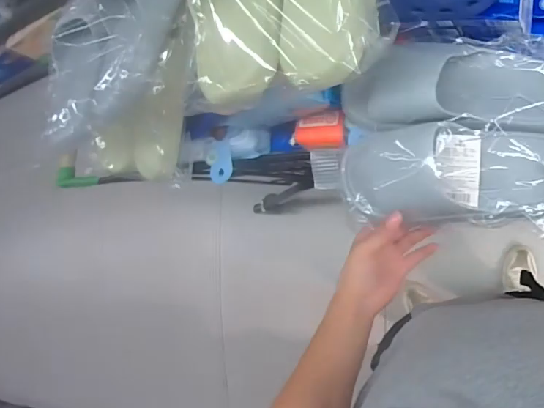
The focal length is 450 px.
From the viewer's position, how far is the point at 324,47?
1.387 ft

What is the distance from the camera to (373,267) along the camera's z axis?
0.48 meters

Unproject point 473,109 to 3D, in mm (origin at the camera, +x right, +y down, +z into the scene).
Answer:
(208, -110, 453)

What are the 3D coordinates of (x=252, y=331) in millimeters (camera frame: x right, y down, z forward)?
(-80, 448, 1601)

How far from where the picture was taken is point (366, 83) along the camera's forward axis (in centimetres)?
51.1

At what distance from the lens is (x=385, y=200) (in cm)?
47.3

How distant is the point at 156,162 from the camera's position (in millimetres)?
613

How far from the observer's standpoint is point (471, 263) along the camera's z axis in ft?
4.22

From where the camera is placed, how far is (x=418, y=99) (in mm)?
451

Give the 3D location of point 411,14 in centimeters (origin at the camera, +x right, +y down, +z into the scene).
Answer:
(13.0, -21.3, 45.4)

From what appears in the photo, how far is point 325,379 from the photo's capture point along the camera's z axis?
1.445 ft

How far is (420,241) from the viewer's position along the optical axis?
0.53 metres
